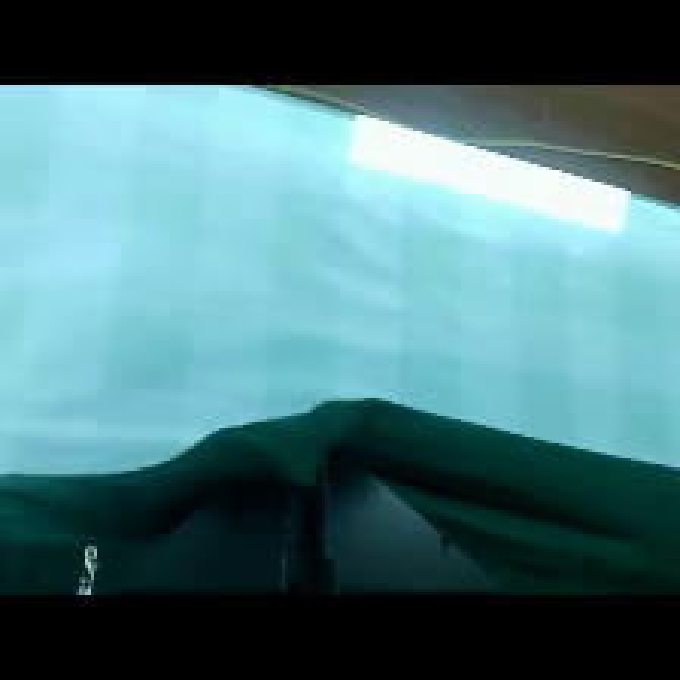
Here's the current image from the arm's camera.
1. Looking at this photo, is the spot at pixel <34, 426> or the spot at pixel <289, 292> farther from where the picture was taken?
spot at pixel <289, 292>
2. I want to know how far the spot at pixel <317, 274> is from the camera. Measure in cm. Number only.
37.6
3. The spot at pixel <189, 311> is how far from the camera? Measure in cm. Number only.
34.6
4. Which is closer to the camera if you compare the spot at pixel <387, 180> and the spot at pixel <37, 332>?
spot at pixel <37, 332>
